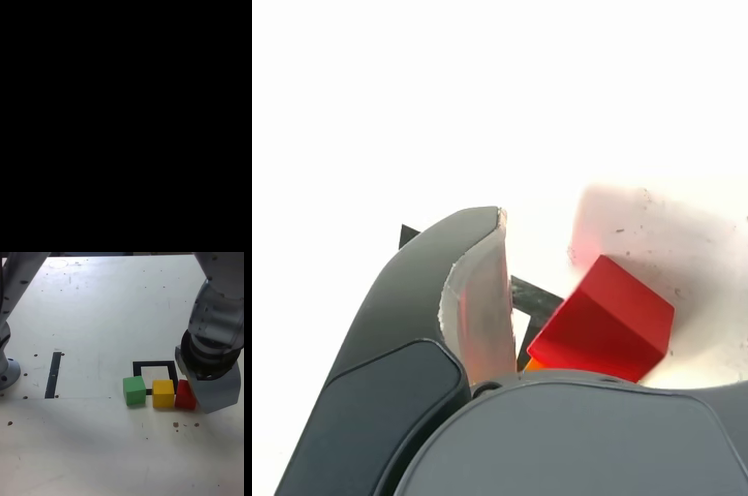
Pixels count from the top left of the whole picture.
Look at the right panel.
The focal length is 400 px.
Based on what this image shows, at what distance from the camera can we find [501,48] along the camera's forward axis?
176mm

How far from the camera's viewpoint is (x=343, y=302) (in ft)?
0.922

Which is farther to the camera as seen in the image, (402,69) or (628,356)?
(402,69)

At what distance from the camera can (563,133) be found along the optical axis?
0.175m

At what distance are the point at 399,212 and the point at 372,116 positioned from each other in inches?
2.13

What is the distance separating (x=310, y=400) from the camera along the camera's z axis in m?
0.344

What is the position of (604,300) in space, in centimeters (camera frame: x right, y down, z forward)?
(4.0, 2.0, 15.4)

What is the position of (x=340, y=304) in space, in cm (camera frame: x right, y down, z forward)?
(-11.2, 3.9, 28.3)

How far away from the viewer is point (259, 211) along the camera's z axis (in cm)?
29.2

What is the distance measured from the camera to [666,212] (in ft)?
0.546

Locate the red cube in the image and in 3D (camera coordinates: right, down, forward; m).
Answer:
(604,321), at (0.039, 0.028, 0.151)

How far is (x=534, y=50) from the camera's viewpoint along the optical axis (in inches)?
6.69

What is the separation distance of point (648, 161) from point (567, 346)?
0.082 m

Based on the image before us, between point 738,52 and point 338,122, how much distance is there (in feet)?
0.654

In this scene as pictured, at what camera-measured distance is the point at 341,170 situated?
0.796ft

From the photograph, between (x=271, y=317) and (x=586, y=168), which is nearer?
(x=586, y=168)

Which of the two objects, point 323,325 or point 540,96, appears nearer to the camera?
point 540,96

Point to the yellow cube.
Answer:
[533,364]

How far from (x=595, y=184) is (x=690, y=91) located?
0.050 metres
